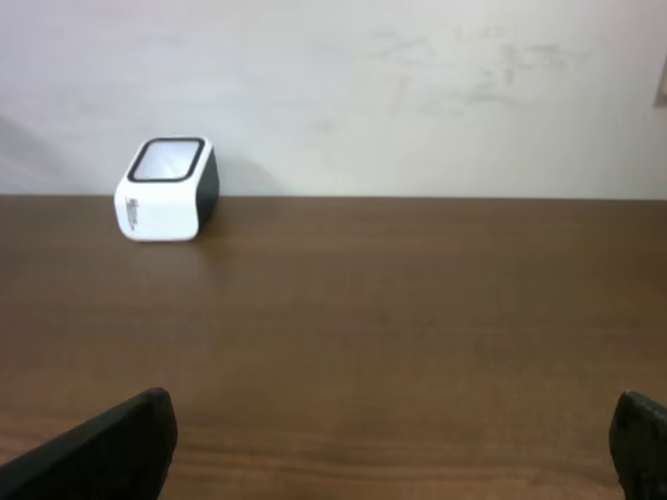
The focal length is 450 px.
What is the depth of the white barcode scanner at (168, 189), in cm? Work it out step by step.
Physical size ≈ 11.4 cm
Edge pixels: (117, 189), (218, 189)
Size in the image = 218 - 117 = 101 px
Distance from the camera = focal length * physical size / size in the image = 450 * 11.4 / 101 = 50.8 cm
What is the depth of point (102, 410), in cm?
30.5
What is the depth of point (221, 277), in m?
0.450
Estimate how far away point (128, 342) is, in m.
0.365
